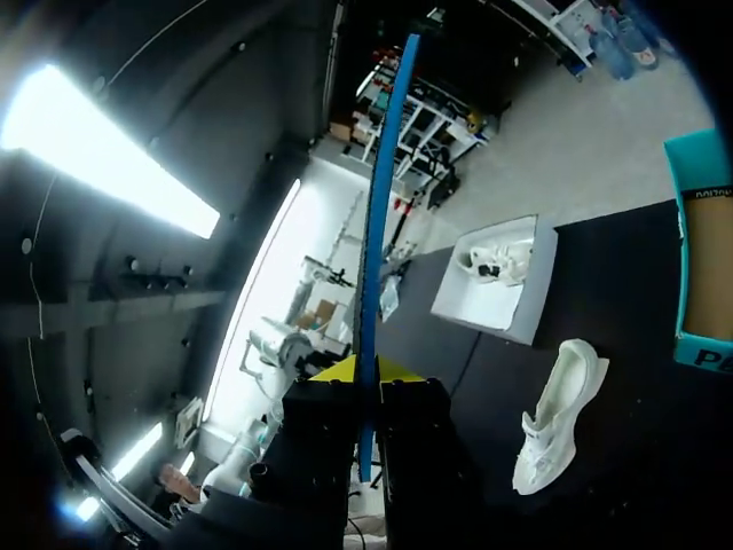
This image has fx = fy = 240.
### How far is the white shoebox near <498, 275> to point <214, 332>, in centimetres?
534.7 cm

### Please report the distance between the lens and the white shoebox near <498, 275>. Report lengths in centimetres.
61.3 cm

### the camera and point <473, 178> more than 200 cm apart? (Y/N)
Y

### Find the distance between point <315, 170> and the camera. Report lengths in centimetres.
481.1 cm

